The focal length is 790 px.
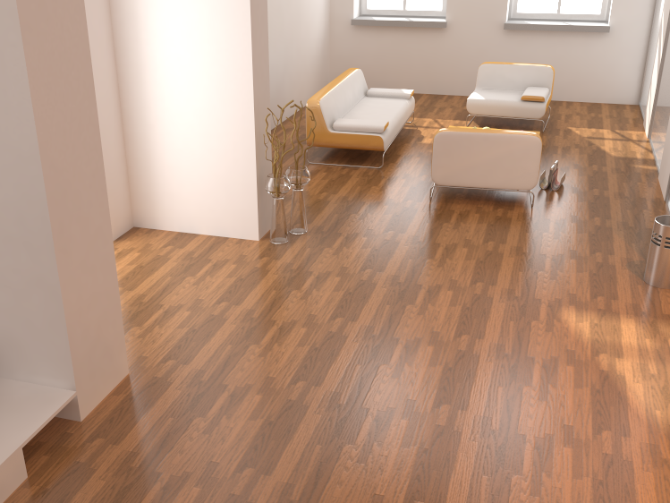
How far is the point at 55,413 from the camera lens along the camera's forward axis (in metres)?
3.77

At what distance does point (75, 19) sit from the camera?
11.9 ft

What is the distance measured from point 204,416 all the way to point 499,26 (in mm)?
8404

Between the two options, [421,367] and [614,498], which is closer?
[614,498]

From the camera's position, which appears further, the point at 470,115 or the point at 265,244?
the point at 470,115

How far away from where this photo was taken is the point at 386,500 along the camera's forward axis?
137 inches

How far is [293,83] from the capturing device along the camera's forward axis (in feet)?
33.6

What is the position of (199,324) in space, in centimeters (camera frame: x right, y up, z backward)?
(-87, -46, -501)

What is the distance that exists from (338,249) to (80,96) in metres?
2.82

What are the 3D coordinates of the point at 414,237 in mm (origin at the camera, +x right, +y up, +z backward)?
(636, 109, -6402)

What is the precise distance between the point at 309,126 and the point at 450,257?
2732 millimetres

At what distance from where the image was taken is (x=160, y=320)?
505 cm

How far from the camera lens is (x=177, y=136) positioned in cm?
617

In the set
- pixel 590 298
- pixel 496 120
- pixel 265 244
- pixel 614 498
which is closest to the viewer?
pixel 614 498

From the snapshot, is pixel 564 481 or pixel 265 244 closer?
pixel 564 481

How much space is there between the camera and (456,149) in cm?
694

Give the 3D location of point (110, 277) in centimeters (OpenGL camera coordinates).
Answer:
(-119, -13, -415)

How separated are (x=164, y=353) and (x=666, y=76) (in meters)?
6.24

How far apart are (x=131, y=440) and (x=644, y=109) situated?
836 centimetres

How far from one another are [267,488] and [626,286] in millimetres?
3185

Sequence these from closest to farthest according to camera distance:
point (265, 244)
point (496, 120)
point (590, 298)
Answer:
point (590, 298)
point (265, 244)
point (496, 120)

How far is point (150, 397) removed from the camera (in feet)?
13.9

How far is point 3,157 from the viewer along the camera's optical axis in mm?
3528
